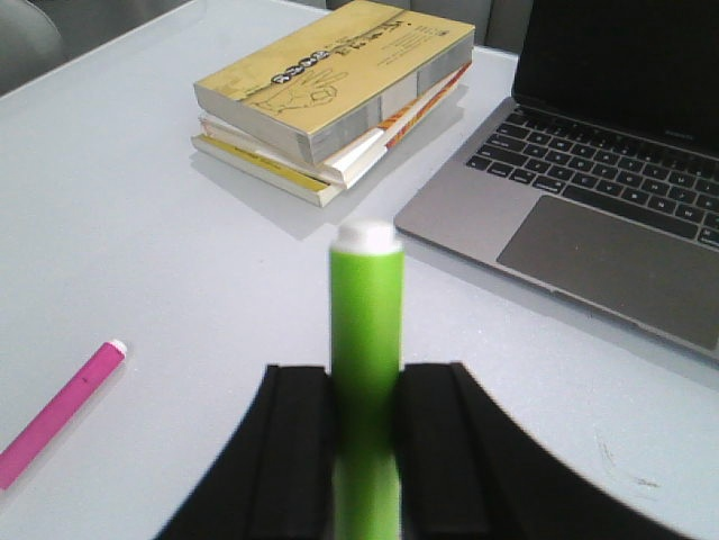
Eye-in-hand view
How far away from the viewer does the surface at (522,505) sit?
about 7.2 centimeters
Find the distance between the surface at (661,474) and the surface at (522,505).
about 26.5 centimeters
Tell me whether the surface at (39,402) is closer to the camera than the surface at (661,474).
no
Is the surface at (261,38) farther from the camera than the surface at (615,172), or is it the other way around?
the surface at (261,38)
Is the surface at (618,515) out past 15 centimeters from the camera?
no
